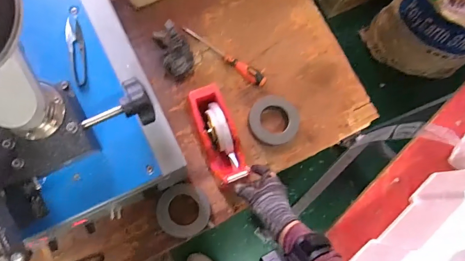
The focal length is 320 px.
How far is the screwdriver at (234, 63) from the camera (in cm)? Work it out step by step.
Opposite edges: (183, 29), (266, 79)
True size parallel to the image plane: about 21.4 cm
Size in the image = sqrt((266 - 183)^2 + (79 - 29)^2) = 97 px
Distance from the camera = focal length * true size / size in the image = 320 * 21.4 / 97 = 70.6 cm
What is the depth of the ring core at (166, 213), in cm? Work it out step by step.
Opposite edges: (183, 182), (183, 239)
True size parallel to the image plane: about 11.5 cm
Size in the image = 239 - 182 = 57 px
Distance from the camera = focal length * true size / size in the image = 320 * 11.5 / 57 = 64.6 cm
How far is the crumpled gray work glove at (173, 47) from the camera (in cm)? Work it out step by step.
Opposite edges: (164, 23), (186, 78)
True size parallel to the image plane: about 12.6 cm
Size in the image = sqrt((186 - 164)^2 + (78 - 23)^2) = 59 px
Distance from the camera = focal length * true size / size in the image = 320 * 12.6 / 59 = 68.3 cm
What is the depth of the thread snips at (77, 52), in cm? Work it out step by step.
Opposite edges: (69, 8), (85, 86)
True size parallel to the image plane: about 11.7 cm
Size in the image = sqrt((85 - 69)^2 + (86 - 8)^2) = 80 px
Distance from the camera = focal length * true size / size in the image = 320 * 11.7 / 80 = 46.8 cm
